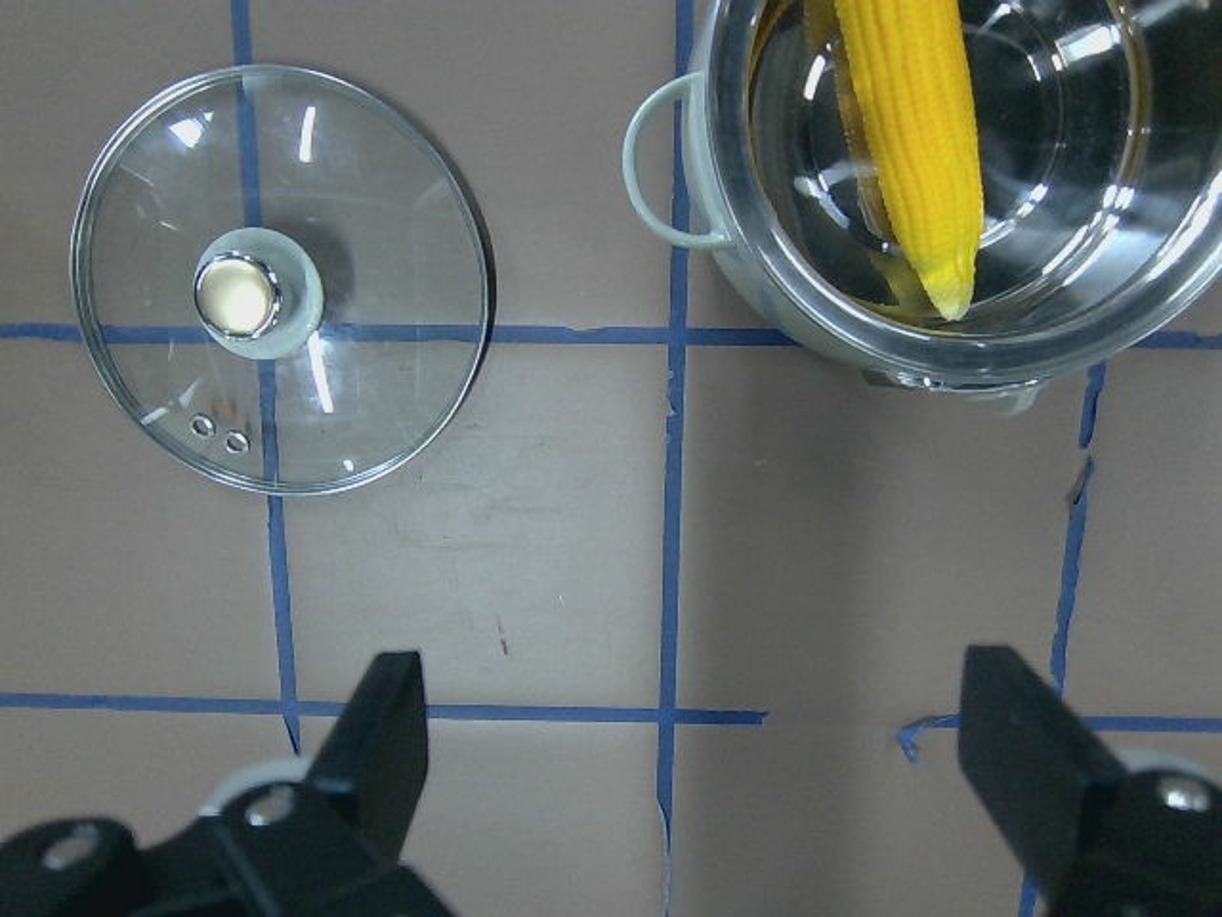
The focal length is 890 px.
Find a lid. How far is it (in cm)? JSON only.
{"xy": [279, 279], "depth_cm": 46.2}
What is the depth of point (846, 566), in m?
0.54
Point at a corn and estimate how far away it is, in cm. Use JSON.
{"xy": [919, 134], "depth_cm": 39.8}
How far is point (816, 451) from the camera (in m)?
0.53
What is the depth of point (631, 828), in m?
0.58
